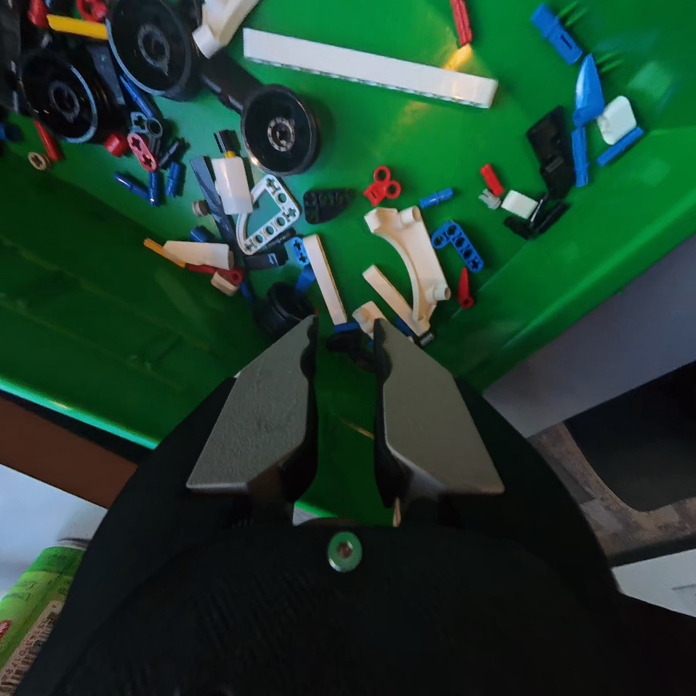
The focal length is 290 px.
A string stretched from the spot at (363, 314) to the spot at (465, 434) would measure 0.113 metres.
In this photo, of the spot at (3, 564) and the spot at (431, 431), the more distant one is the spot at (3, 564).
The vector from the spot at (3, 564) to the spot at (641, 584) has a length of 2.851 metres.
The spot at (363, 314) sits 0.178 metres from the camera.
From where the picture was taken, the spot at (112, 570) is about 0.051 metres away.
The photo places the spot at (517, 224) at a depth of 0.148 metres.
